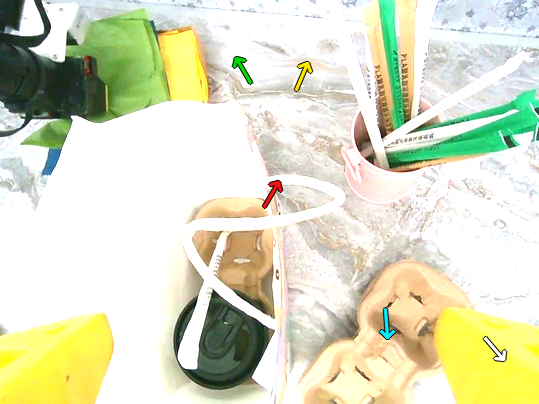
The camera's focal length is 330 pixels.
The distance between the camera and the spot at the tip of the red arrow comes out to 16.8 cm.
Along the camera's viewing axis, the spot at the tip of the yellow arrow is 50.8 cm out.
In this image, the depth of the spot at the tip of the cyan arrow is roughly 34.8 cm.
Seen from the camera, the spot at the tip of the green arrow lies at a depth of 53.2 cm.
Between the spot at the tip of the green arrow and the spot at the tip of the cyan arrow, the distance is 45.8 cm.
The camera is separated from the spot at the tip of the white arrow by 6.9 cm.
